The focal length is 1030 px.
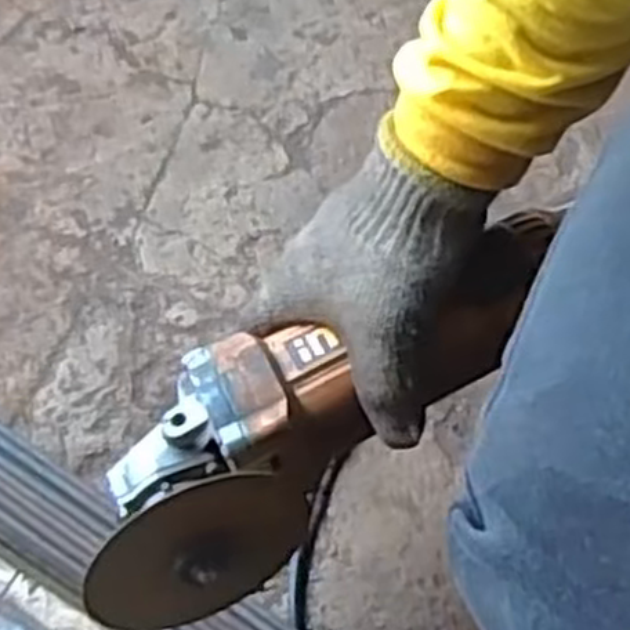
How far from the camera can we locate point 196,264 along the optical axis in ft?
2.176

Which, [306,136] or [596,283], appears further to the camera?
[306,136]

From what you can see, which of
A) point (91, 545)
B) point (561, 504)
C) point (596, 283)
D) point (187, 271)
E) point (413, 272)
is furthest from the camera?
point (187, 271)

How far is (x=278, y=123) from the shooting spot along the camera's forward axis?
2.295 ft

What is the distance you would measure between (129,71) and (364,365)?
36.8 cm

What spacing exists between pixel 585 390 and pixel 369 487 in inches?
16.43

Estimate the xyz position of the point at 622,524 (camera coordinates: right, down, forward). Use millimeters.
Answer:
(53, 36, 183)

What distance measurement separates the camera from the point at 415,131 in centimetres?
43.4

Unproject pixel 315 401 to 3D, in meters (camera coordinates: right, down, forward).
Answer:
(0.000, 0.038, 0.468)

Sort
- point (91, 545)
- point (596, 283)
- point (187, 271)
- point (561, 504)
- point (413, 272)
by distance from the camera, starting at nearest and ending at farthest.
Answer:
1. point (561, 504)
2. point (596, 283)
3. point (413, 272)
4. point (91, 545)
5. point (187, 271)

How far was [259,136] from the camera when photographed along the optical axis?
2.288ft

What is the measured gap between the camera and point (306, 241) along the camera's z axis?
1.565ft

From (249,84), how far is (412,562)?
1.101 ft

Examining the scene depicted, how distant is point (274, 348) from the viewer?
1.577ft

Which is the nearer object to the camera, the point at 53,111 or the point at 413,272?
the point at 413,272

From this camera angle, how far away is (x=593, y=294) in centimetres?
22.6

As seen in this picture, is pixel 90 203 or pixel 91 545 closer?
pixel 91 545

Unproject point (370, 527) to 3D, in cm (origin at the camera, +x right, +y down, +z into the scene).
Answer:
(3.2, 12.0, 60.4)

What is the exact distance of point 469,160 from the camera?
43.2 cm

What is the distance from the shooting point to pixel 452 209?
1.456 feet

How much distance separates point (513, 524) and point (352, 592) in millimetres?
396

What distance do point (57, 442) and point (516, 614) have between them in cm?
45.8

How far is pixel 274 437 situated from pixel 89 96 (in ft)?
1.179
